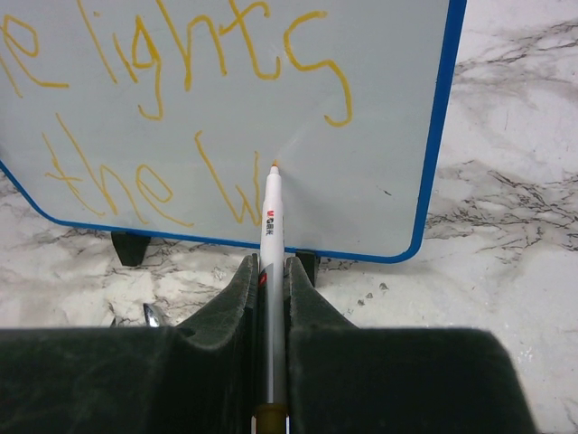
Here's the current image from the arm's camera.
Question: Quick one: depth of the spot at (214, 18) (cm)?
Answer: I'd say 14.9 cm.

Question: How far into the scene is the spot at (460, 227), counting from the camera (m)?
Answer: Maybe 0.246 m.

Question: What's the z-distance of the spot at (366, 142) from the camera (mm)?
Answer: The depth is 171 mm.

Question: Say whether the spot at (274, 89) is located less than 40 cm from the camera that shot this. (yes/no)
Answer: Yes

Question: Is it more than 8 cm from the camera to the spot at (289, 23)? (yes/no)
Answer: Yes

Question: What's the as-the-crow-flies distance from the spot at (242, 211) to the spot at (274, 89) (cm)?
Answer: Best guess: 8.6 cm.

